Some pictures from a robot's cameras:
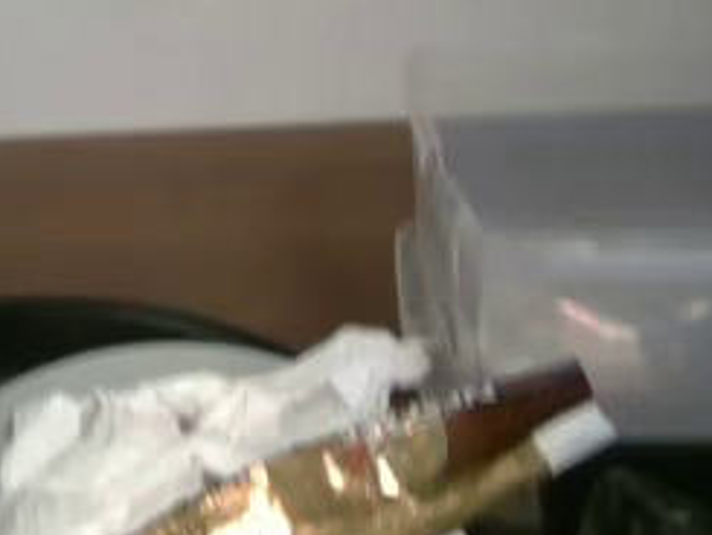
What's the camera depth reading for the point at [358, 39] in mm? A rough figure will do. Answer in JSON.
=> {"result_mm": 600}
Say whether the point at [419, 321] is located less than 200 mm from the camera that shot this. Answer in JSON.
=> {"result": false}
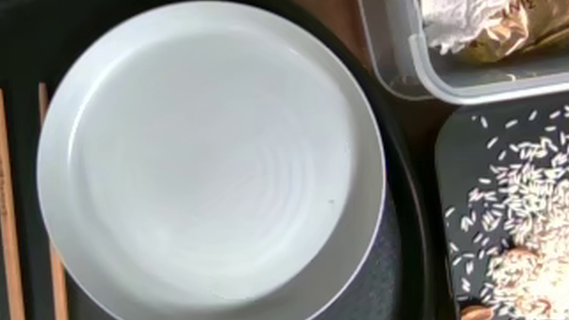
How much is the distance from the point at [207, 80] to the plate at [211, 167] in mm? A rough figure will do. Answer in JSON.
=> {"result_mm": 49}
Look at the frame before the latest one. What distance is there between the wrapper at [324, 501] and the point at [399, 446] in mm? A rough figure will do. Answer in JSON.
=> {"result_mm": 27}
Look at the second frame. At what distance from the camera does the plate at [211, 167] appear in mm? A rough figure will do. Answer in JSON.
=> {"result_mm": 325}
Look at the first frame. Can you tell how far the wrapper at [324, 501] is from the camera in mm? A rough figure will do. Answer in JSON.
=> {"result_mm": 288}
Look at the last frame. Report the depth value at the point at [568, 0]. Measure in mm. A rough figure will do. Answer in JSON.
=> {"result_mm": 288}
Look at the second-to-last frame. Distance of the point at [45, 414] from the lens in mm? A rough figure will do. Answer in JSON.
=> {"result_mm": 326}
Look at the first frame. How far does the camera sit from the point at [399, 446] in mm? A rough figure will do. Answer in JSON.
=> {"result_mm": 291}
